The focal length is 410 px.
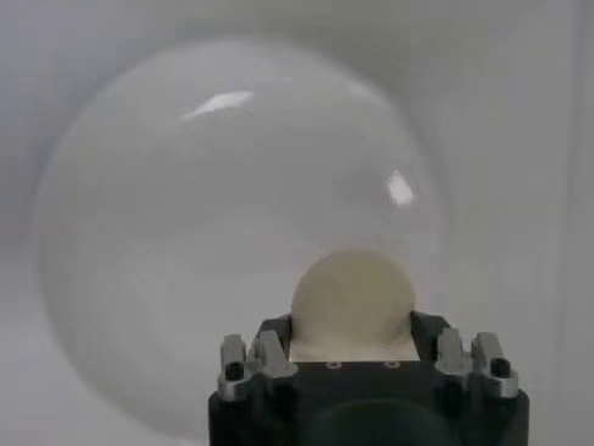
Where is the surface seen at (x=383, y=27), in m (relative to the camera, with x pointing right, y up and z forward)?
(0.083, 0.186, 0.382)

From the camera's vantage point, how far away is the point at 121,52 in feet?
1.075

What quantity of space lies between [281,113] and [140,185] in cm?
12.6

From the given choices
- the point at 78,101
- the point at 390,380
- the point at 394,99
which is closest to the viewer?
the point at 390,380

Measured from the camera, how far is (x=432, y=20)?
39.5cm

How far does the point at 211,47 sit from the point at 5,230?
0.208 meters

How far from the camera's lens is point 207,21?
0.342 m

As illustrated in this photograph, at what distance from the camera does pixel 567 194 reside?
1.357 ft

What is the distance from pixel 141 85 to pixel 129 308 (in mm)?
176

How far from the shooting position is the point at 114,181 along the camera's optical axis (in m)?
0.319

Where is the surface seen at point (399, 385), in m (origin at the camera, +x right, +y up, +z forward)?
(0.038, -0.060, 0.146)

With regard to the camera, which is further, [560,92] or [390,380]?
[560,92]

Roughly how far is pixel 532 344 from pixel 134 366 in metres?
0.412

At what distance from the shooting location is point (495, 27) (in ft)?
1.321

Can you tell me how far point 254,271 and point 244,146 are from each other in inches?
4.20

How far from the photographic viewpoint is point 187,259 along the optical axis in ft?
1.127

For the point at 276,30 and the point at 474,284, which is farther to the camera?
the point at 474,284

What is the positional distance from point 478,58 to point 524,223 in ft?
0.610

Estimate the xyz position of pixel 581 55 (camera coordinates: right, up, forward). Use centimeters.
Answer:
(28.6, 16.9, 38.3)

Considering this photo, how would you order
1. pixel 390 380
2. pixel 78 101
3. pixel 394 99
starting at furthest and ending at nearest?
pixel 394 99 > pixel 78 101 > pixel 390 380

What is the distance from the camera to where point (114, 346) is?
0.329 meters

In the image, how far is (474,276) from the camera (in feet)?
1.401

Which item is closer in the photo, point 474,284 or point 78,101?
point 78,101
